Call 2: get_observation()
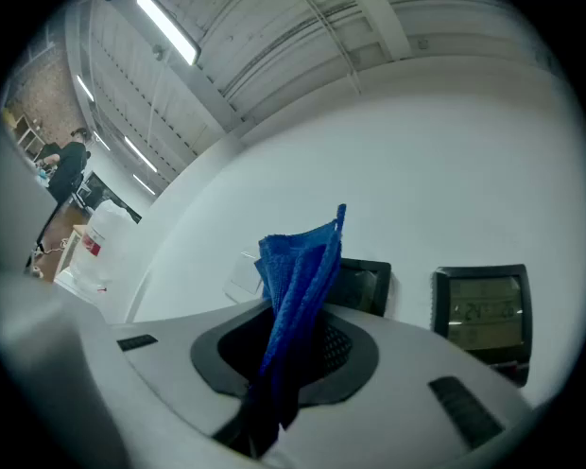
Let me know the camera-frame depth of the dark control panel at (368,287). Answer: 0.093 m
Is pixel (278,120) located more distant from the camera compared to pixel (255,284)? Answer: Yes
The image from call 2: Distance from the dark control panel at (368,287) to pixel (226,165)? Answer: 1.414 m
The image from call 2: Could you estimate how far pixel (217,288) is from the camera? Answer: 0.213 m
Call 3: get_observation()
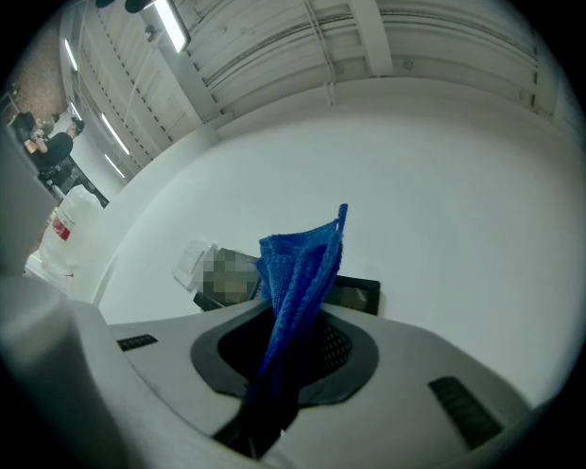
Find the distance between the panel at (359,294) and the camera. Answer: 0.106 m
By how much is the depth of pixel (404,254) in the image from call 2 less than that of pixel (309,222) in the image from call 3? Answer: 0.081 m
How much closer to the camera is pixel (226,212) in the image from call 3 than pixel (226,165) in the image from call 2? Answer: 0.880 m
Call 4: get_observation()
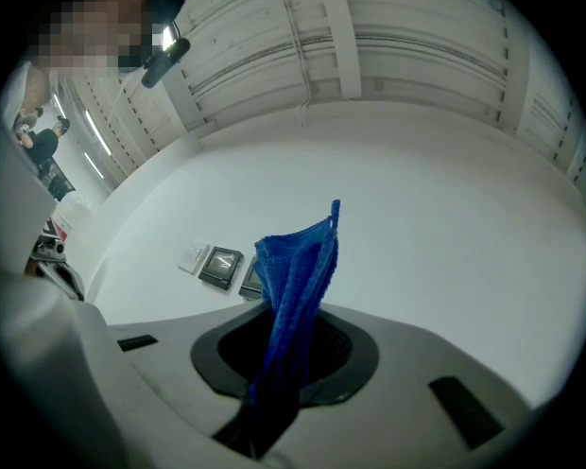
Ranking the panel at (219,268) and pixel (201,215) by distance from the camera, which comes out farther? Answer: Pixel (201,215)
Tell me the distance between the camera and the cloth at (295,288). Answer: 0.072 m
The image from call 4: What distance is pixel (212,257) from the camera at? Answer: 0.311 m
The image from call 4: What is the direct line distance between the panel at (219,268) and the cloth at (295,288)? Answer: 0.273 m
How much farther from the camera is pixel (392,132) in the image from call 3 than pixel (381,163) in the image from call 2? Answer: 0.084 m
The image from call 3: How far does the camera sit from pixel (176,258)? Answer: 0.253 m
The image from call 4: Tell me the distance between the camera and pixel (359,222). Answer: 0.270 m
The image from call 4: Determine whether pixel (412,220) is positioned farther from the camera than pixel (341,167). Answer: No
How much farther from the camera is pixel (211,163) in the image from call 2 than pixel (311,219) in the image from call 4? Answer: 0.844 m
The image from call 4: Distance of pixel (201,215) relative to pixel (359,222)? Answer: 0.494 m
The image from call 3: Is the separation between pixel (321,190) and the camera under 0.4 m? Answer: Yes
